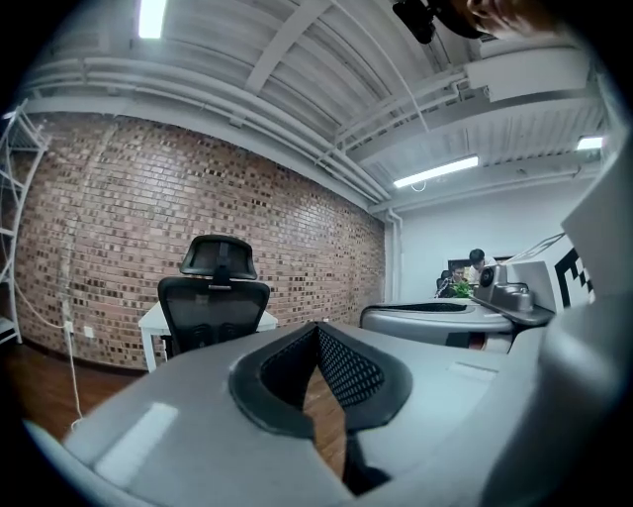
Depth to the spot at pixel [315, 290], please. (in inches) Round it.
74
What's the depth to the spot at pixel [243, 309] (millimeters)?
647
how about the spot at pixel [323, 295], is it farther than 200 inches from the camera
no
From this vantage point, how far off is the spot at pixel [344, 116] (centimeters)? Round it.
142
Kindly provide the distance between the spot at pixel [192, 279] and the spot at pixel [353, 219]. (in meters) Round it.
2.46
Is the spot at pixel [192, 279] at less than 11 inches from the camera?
no
